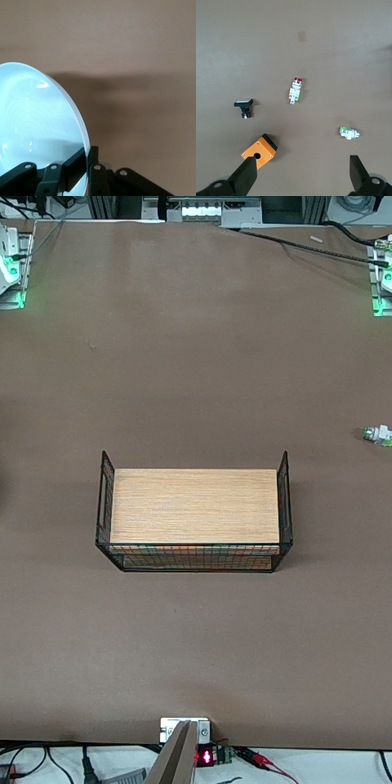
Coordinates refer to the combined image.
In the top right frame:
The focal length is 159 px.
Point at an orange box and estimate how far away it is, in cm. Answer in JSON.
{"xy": [258, 152], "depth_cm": 48.7}
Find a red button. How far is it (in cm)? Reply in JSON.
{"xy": [295, 90], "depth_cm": 49.5}
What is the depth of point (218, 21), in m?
0.483
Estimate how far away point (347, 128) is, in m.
0.538
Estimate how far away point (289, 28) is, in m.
0.487
